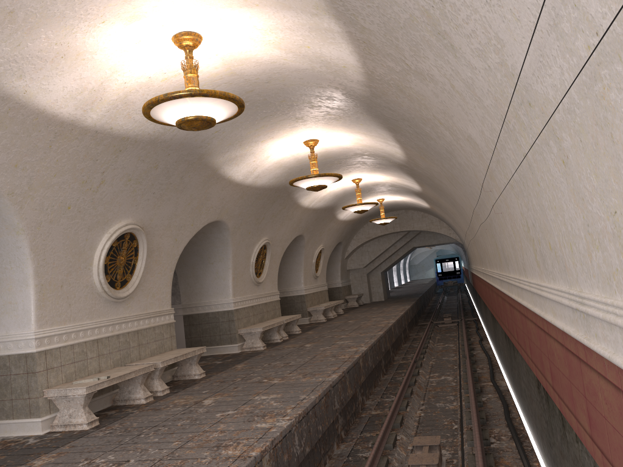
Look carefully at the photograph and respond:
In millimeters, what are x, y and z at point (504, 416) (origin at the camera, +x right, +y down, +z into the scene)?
(3000, 2849, 8378)

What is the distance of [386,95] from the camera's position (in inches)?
241

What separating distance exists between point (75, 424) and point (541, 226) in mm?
5727

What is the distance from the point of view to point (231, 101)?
17.0ft

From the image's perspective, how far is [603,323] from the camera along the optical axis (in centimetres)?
227

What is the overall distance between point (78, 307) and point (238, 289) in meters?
5.55

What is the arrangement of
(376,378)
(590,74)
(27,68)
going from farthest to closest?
(376,378)
(27,68)
(590,74)

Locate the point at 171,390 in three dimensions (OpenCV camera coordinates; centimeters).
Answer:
(-218, 244, 839)

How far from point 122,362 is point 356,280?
60.8 feet

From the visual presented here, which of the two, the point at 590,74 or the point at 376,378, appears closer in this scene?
the point at 590,74

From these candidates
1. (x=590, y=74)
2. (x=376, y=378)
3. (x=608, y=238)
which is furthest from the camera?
(x=376, y=378)

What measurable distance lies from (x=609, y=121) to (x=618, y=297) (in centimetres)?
75

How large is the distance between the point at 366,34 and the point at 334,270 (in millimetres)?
19843

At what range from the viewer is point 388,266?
26388 millimetres

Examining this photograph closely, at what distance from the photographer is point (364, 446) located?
7.75m

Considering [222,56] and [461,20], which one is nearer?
[461,20]

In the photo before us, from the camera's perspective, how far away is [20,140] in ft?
18.4

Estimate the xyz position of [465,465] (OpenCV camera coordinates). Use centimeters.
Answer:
(189, 286, 664)

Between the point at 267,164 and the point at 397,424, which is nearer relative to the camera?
the point at 397,424

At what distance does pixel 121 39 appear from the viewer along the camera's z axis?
17.0 feet

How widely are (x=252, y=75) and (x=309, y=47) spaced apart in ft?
4.40

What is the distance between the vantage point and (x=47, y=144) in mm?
5923

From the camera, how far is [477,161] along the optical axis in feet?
16.4
